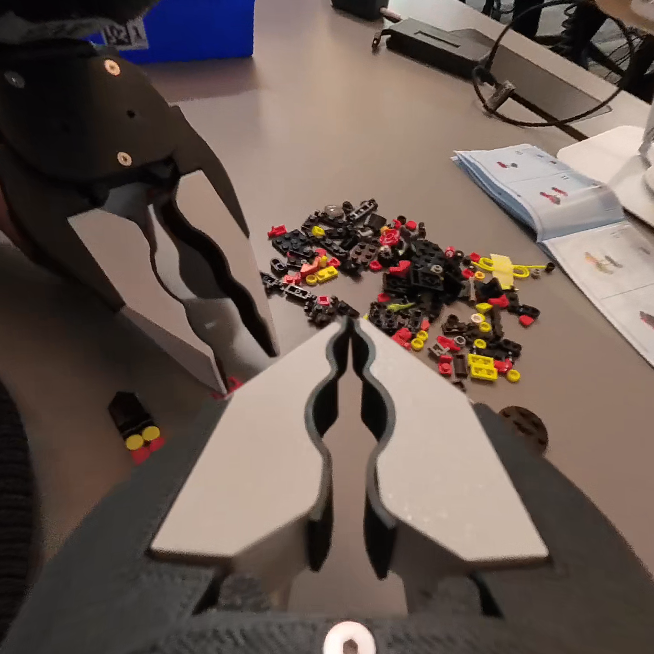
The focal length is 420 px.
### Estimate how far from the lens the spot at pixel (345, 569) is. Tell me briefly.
Roughly 0.188 meters.

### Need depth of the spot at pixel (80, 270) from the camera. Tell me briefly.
0.183 meters, roughly.

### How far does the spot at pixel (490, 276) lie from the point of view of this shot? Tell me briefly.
The spot at pixel (490, 276) sits about 0.321 meters away.

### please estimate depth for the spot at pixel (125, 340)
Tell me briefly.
0.261 meters, roughly.

